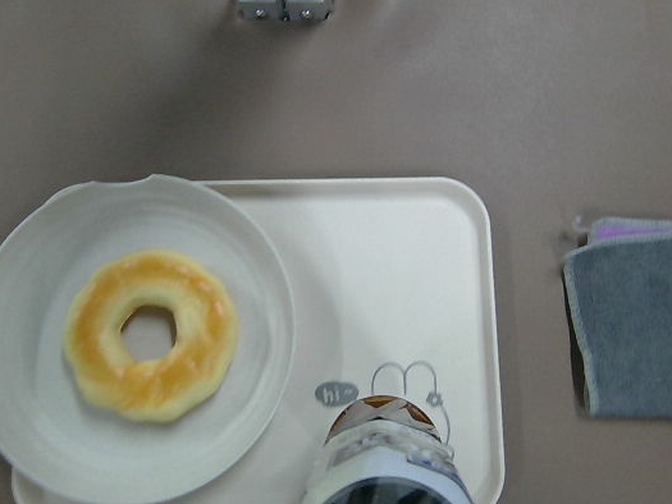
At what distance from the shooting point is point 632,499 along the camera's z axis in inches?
14.75

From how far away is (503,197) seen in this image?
41.2 cm

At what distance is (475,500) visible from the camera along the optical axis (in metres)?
0.373

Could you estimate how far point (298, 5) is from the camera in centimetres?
42.0

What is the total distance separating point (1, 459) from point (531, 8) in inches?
19.07

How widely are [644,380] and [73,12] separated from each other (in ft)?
1.564

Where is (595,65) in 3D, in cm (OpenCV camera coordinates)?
(18.9, -13.5, 42.9)

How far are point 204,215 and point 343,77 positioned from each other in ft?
0.467

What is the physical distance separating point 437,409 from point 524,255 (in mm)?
120

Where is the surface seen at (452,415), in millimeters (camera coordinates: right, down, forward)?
(76, 106, 384)

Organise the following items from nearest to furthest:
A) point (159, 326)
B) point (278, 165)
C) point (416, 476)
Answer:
point (416, 476) → point (159, 326) → point (278, 165)

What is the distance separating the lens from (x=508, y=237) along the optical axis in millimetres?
407

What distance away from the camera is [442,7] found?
43.9 cm

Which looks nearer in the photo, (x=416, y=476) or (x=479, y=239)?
(x=416, y=476)

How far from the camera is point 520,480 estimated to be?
378 mm

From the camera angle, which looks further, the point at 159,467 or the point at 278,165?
the point at 278,165

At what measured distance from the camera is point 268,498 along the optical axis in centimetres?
37.7

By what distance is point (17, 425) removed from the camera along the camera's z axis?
365 mm

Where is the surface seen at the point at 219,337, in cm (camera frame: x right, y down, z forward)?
(-7.2, 5.3, 36.6)

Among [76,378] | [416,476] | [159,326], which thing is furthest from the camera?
[159,326]

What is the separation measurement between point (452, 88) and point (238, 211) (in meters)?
0.178

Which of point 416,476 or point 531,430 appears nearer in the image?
point 416,476

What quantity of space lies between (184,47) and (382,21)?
14.6 centimetres
